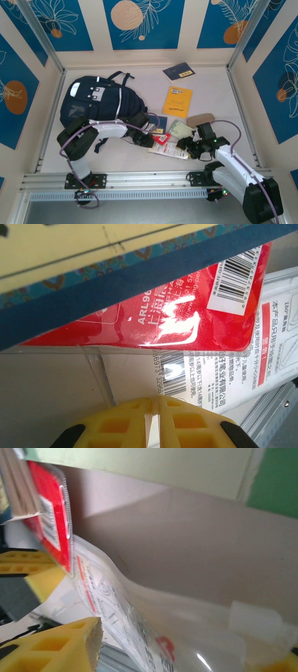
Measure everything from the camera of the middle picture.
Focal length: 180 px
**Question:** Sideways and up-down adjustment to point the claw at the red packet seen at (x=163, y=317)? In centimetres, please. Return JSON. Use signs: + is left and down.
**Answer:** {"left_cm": -0.3, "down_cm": -5.0}

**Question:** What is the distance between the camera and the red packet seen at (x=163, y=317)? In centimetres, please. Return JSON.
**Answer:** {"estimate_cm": 6.5}

